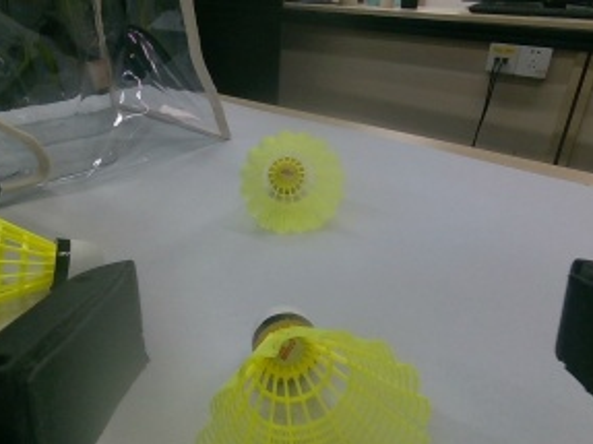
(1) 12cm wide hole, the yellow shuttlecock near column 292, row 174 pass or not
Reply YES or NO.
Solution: YES
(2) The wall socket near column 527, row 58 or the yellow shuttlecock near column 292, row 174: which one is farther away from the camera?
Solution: Farther: the wall socket
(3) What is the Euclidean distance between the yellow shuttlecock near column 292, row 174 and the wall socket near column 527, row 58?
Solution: I'd say 48.5in.
